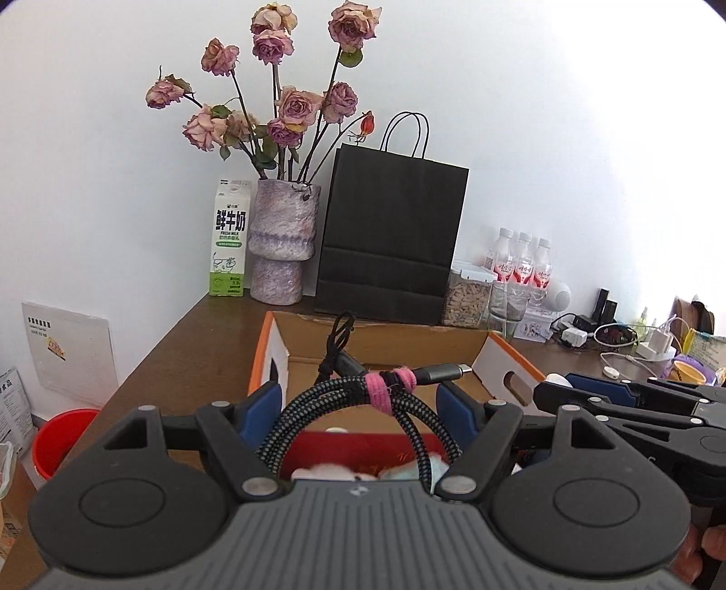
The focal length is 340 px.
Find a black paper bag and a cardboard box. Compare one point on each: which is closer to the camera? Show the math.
Black paper bag: at (394, 209), depth ≈ 61.6 cm
Cardboard box: at (291, 345), depth ≈ 44.5 cm
Compare the depths: 44.5 < 61.6
Closer: cardboard box
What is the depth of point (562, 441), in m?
0.071
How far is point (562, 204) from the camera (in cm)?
73.9
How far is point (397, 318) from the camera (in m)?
0.673
